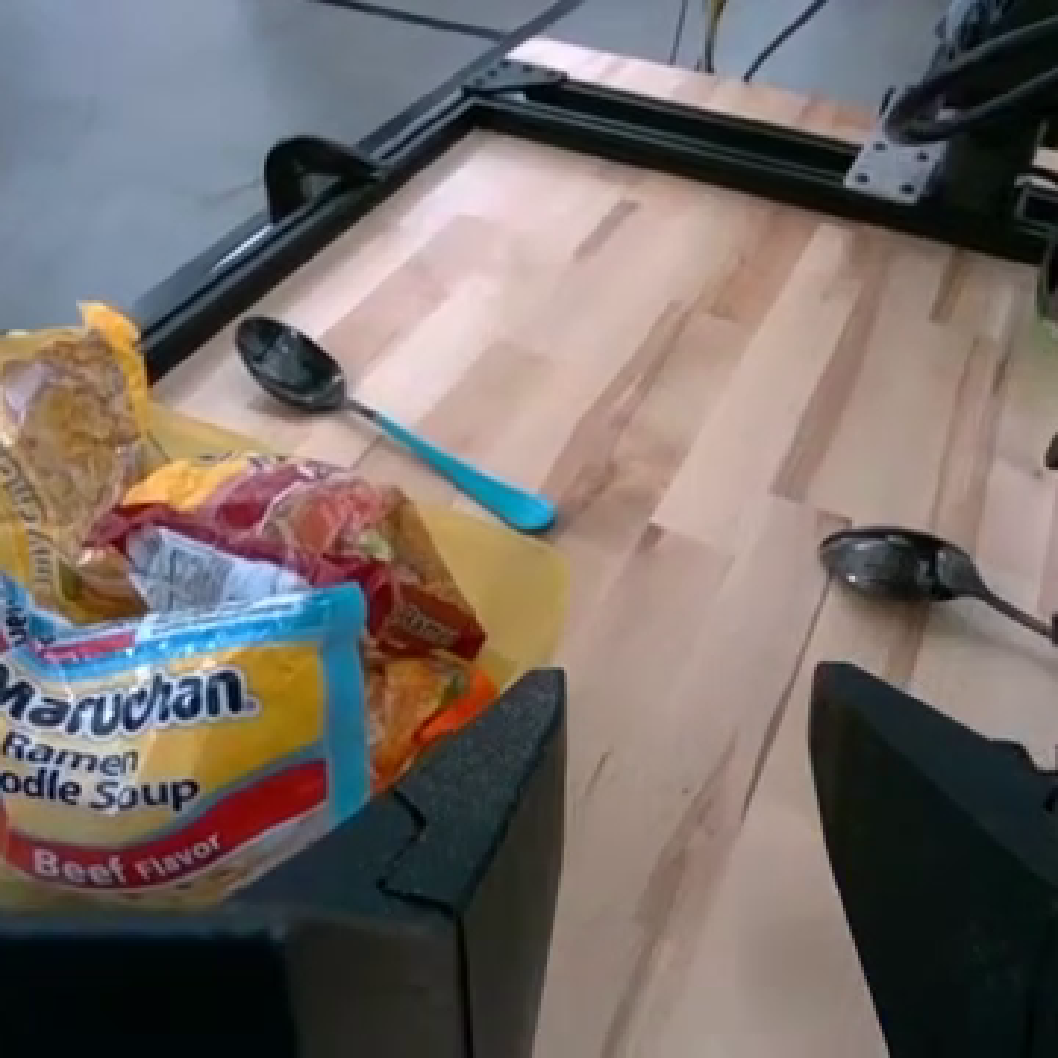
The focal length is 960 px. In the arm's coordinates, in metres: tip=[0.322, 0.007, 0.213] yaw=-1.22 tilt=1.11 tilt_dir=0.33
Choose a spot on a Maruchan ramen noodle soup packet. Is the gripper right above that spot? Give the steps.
Maruchan ramen noodle soup packet: at (157, 756)
Going straight down, the gripper lands: below the image
Error right in the image ~ -0.118 m
Error up in the image ~ 0.064 m
Image right, in the arm's axes = (cos(yaw), sin(yaw)) = (cos(-1.22), sin(-1.22)) = (0.344, -0.939)
Image up, in the arm's axes = (-sin(yaw), cos(yaw)) = (0.939, 0.344)
Move = error right * image right + error up * image up = -0.118 * (0.344, -0.939) + 0.064 * (0.939, 0.344) = (0.020, 0.133) m
Goal = tip + move = (0.322, 0.007) + (0.020, 0.133) = (0.342, 0.140) m
Distance to move = sqrt(0.020**2 + 0.133**2) = 0.134 m
Lined up (within 0.02 m)? 0.134 >= 0.02, so no
